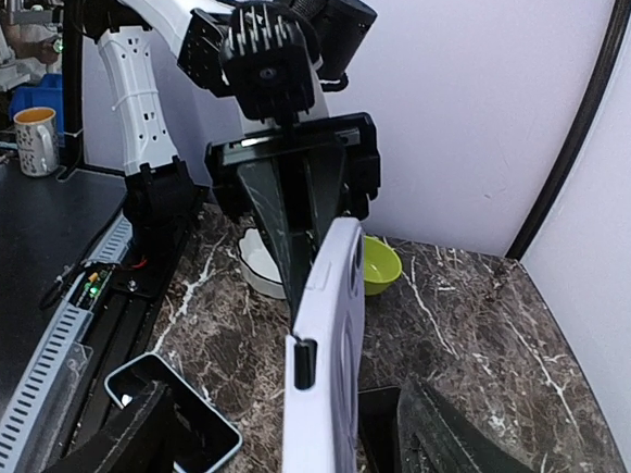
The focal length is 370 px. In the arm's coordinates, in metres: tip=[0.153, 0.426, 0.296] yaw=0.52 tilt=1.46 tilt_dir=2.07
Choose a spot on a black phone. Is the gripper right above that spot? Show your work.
Black phone: at (207, 440)
Spot straight below the gripper: (287, 401)
Gap right in the picture ≈ -0.019 m
Gap up in the picture ≈ 0.095 m (as if seen from straight overhead; perspective puts the point's pixel below the landing spot)
Picture right, in the arm's axes = (cos(yaw), sin(yaw)) = (cos(0.52), sin(0.52)) = (0.868, 0.497)
Picture up, in the arm's axes = (-sin(yaw), cos(yaw)) = (-0.497, 0.868)
Move = gap right × picture right + gap up × picture up = -0.019 × (0.868, 0.497) + 0.095 × (-0.497, 0.868) = (-0.064, 0.073) m
Target = tip + move = (0.153, 0.426) + (-0.064, 0.073) = (0.089, 0.499) m
Length of the move = √((-0.064)² + 0.073²) = 0.097 m
Lined up (within 0.02 m)? 0.097 ≥ 0.02, so no
